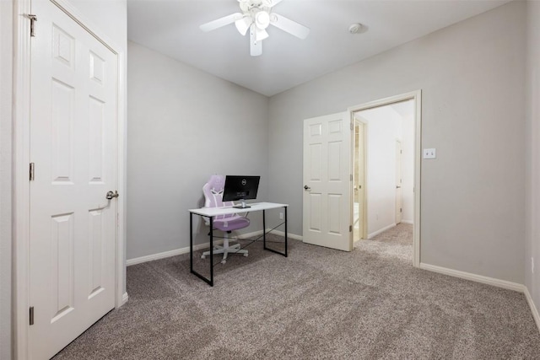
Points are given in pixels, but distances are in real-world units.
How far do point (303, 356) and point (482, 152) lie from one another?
103 inches

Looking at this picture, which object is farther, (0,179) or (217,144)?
(217,144)

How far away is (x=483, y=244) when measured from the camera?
91.5 inches

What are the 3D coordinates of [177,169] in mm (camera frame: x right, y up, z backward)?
(-1342, 159, -3260)

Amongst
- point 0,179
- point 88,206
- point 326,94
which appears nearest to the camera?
point 0,179

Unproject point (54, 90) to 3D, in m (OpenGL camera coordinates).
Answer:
(-1.28, 0.53, -1.34)

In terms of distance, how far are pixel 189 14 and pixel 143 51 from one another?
38.4 inches

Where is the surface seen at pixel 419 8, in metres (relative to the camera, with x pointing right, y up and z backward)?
(1.50, 1.72, -2.24)

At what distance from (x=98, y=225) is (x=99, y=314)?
0.67m

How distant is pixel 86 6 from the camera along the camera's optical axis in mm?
1562

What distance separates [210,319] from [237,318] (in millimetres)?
203

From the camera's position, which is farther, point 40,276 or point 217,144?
point 217,144

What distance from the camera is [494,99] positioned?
7.41ft

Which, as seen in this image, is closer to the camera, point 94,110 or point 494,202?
point 94,110

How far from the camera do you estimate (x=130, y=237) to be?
9.16 feet

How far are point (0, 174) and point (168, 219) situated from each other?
219 centimetres

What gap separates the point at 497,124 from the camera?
7.37 ft

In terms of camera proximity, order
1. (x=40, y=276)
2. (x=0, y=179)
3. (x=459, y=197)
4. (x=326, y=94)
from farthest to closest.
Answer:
1. (x=326, y=94)
2. (x=459, y=197)
3. (x=40, y=276)
4. (x=0, y=179)

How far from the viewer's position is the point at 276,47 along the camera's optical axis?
9.52 feet

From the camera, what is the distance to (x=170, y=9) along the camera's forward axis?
2258mm

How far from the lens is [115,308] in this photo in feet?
6.00

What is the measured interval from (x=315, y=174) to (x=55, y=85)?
3.21 m

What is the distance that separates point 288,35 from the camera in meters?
2.65
